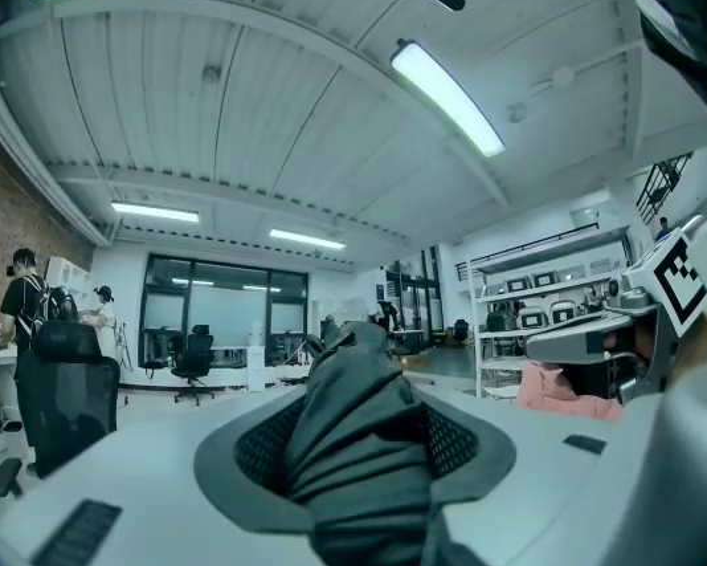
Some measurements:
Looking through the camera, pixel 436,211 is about 306cm away.
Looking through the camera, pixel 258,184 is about 229cm away.
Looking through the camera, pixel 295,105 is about 135cm away.
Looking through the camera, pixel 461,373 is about 335cm away.
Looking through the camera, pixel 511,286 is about 207cm away.
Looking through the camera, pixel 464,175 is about 218cm away.
